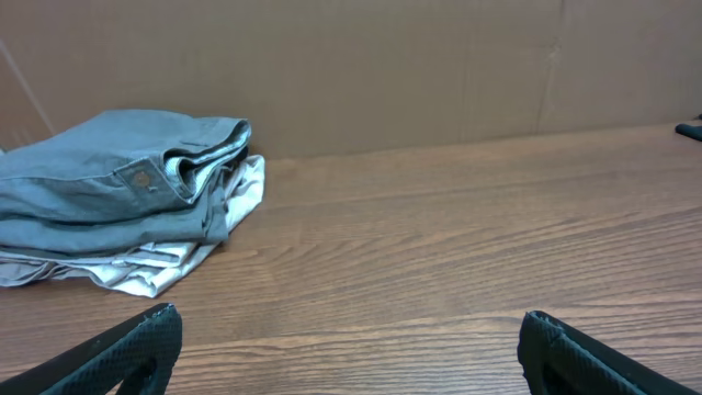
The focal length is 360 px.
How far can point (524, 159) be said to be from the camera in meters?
0.55

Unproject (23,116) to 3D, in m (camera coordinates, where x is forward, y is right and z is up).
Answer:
(0.537, -0.501, 0.125)

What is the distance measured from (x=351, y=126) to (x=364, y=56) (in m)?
0.11

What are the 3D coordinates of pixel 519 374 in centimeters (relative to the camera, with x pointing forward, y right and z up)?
(25.3, 12.0, -12.6)

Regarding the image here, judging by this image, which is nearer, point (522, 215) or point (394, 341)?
point (394, 341)

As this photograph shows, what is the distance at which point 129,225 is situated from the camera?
1.163 feet

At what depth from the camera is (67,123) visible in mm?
548

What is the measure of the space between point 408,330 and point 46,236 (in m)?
0.35

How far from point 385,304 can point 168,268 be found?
0.22 meters

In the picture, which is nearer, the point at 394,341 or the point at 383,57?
the point at 394,341

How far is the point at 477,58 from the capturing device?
554 mm

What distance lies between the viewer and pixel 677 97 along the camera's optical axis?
624mm

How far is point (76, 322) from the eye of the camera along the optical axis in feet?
1.06

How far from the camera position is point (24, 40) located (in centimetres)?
48.2

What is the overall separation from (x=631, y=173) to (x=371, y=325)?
0.44 metres

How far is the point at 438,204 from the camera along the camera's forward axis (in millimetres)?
457

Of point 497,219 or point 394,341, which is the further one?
point 497,219

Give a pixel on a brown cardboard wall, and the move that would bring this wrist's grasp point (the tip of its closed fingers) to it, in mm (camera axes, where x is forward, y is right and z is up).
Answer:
(384, 66), offset (450, 50, 237)
